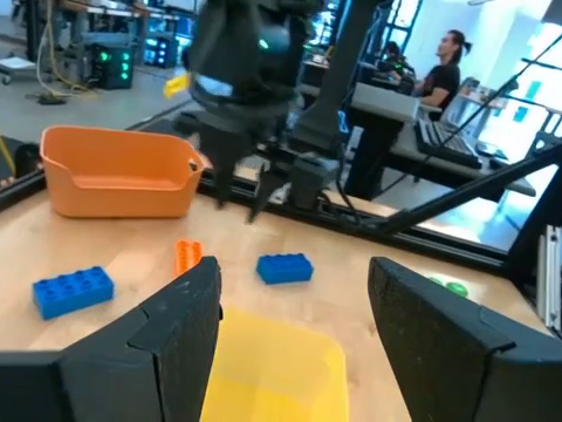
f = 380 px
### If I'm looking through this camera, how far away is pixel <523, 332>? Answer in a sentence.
It's roughly 0.07 meters from the lens.

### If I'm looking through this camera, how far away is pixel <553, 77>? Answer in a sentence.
It's roughly 3.68 meters from the lens.

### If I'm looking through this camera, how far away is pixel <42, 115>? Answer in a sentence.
It's roughly 3.20 meters from the lens.

